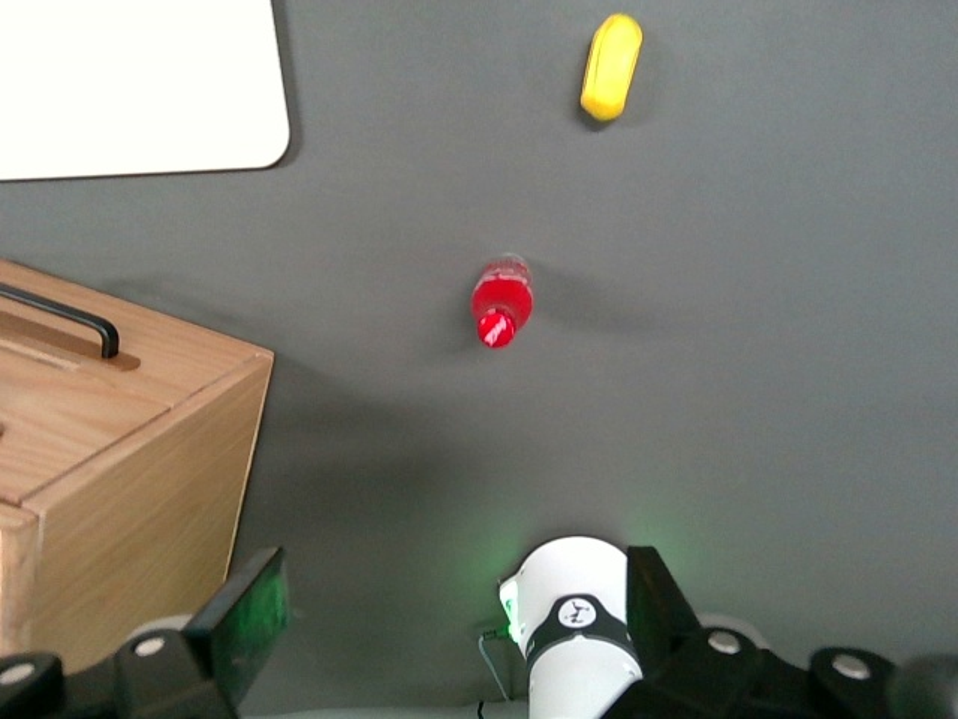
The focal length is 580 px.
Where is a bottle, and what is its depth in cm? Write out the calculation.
Pixel: (503, 288)
Endpoints: (472, 301), (532, 301)
Apparent span = 532 − 472 = 60 px
True span ≈ 5.0 cm
Distance from the camera = focal length × true span / apparent span = 580 × 5.0 / 60 = 48.3 cm
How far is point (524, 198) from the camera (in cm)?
55.9
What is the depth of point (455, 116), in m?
0.54
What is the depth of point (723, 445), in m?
0.63
